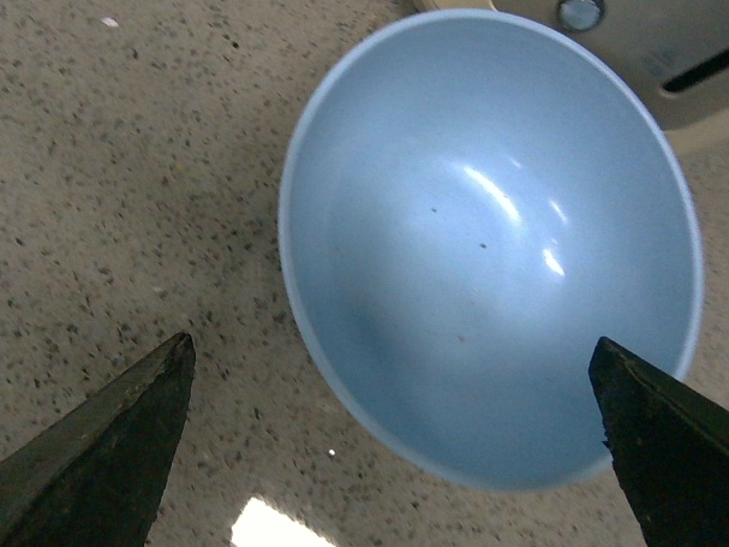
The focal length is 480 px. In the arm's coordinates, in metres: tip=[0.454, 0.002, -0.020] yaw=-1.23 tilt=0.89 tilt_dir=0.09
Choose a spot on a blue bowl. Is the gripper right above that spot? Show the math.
Blue bowl: at (487, 210)
Where the gripper would land: (316, 380)
Offset right in the picture ≈ 0.063 m
Offset up in the picture ≈ 0.066 m
Picture right, in the arm's axes = (cos(yaw), sin(yaw)) = (cos(-1.23), sin(-1.23)) = (0.334, -0.942)
Picture up, in the arm's axes = (-sin(yaw), cos(yaw)) = (0.942, 0.334)
Move = offset right × picture right + offset up × picture up = 0.063 × (0.334, -0.942) + 0.066 × (0.942, 0.334) = (0.083, -0.037) m
New position = tip + move = (0.454, 0.002) + (0.083, -0.037) = (0.537, -0.035) m
Length of the move = √(0.083² + (-0.037)²) = 0.091 m
Lined up (within 0.02 m)? 0.091 ≥ 0.02, so no
